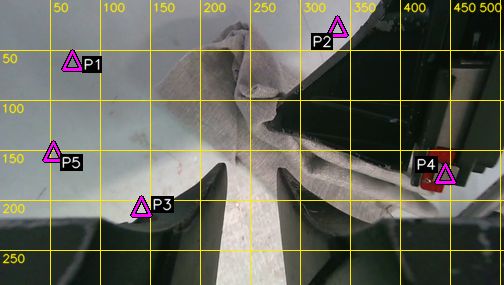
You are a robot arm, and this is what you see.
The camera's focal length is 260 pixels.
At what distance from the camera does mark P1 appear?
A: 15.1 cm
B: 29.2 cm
A
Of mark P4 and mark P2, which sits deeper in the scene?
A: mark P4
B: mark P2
B
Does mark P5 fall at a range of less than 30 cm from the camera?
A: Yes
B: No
A
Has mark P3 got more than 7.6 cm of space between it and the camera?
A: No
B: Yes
B
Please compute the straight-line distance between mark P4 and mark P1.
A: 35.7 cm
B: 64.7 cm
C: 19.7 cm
C
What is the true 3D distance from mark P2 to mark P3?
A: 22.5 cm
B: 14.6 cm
A
